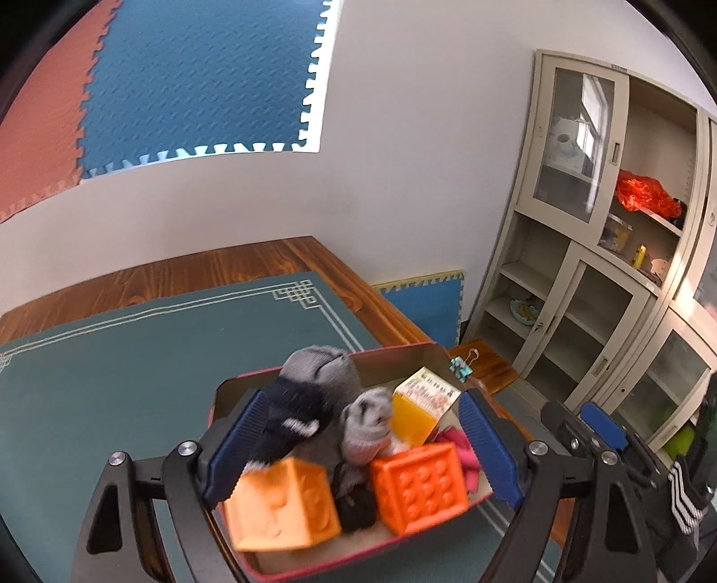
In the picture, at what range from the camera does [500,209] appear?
1076 millimetres

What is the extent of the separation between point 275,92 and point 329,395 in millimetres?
640

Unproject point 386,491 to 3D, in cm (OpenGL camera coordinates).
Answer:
(1.6, -11.3, -15.2)

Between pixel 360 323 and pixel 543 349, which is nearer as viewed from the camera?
pixel 360 323

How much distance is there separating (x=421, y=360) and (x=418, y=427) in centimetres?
11.9

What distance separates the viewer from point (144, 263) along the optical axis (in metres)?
0.49

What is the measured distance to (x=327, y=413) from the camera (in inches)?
7.15

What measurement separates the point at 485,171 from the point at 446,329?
2.333 feet

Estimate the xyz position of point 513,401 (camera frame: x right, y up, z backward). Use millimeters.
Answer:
(800, -454, -1258)

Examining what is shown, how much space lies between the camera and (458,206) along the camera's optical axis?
36.69 inches

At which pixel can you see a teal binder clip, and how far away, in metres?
(462, 366), 0.273 metres

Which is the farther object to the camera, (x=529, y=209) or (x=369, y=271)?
(x=529, y=209)

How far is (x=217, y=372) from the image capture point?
0.967 feet

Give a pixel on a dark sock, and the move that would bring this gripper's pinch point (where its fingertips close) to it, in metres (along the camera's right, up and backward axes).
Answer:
(291, 415), offset (-0.042, -0.025, -0.024)

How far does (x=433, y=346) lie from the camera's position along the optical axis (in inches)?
12.02

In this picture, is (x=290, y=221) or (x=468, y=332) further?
(x=468, y=332)

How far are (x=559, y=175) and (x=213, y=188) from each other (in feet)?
4.24

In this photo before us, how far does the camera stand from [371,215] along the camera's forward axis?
0.77m

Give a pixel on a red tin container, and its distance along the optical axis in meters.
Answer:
(403, 352), 0.301 meters

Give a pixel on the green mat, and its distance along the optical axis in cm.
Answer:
[135,359], 27.5 cm

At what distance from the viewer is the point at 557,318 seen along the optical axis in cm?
103.0

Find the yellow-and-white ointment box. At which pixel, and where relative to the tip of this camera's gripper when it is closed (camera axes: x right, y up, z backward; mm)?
[424, 406], offset (50, -37, -78)
